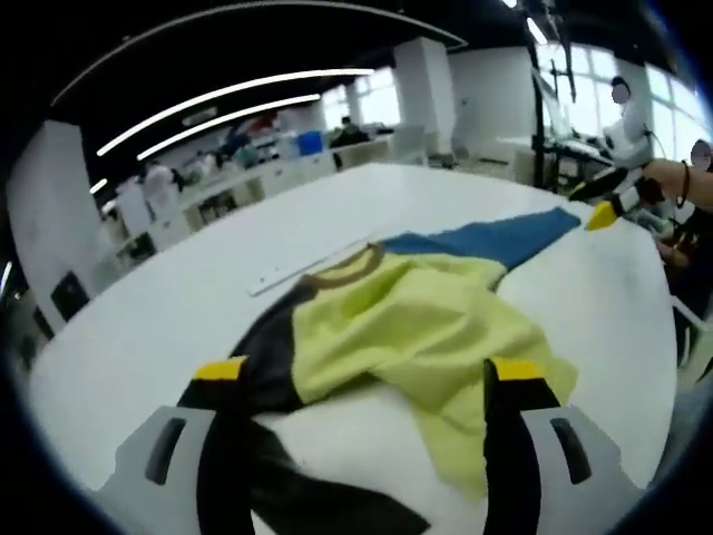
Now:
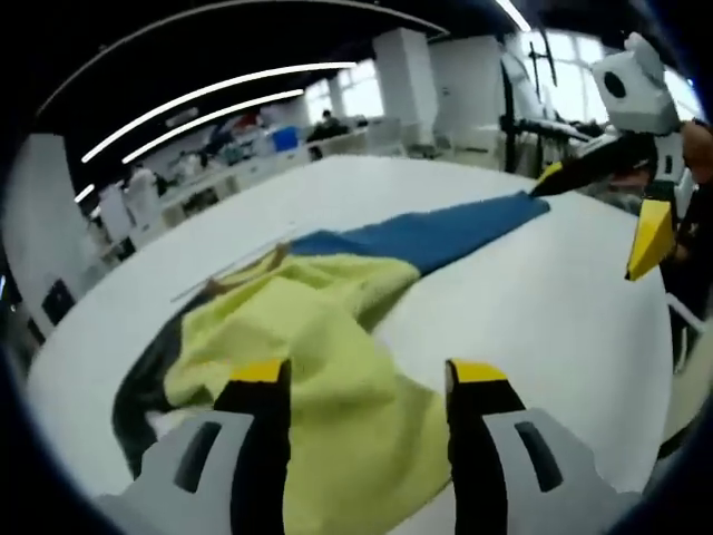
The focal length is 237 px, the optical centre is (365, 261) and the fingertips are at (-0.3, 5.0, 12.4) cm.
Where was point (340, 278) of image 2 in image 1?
[452, 273]
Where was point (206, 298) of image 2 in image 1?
[307, 292]
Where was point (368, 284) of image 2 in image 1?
[485, 277]
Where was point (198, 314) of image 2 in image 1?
[317, 307]
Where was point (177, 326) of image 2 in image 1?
[286, 319]
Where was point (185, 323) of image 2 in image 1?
[297, 316]
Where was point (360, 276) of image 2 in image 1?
[472, 271]
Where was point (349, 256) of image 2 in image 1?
[448, 256]
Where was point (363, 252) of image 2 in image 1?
[455, 252]
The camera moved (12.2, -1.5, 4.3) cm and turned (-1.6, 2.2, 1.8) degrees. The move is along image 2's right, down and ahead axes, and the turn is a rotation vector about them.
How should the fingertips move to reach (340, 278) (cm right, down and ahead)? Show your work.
In image 1: (452, 273)
Lens distortion: small
Corrected for the turn = (452, 273) rotated by (1.6, -2.2, -1.8) degrees = (442, 264)
Disparity in x = 442 - 340 = 102 px
Pixels from centre = 442 - 365 = 77 px
Depth = (focal length * move right - pixels from centre * move ahead) / disparity = (237 * 12.2 - 77 * 4.3) / 102 = (2891.4 - 331.1) / 102 = 2560.3 / 102 = 25.1 cm
Right of the camera = (x - centre x) * depth / focal length = (340 - 365) * 25.1 / 237 = -2.6 cm
Down from the camera = (y - centre y) * depth / focal length = (278 - 261) * 25.1 / 237 = 1.8 cm
Offset = (right, down, depth) - fingertips = (-2.6, 1.8, 25.1) - (-0.3, 5.0, 12.4) = (-2.3, -3.2, 12.7) cm
Between the fingers? no
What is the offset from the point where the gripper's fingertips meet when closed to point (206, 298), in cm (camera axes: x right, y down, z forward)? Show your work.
In image 1: (307, 292)
Lens distortion: too large to triangulate
Depth ~ 25.5 cm
Right of the camera ~ -20.7 cm
Down from the camera ~ 4.8 cm
Offset = (right, down, depth) - fingertips = (-20.7, 4.8, 25.5) - (-0.3, 5.0, 12.4) = (-20.4, -0.2, 13.1) cm
Between the fingers? no
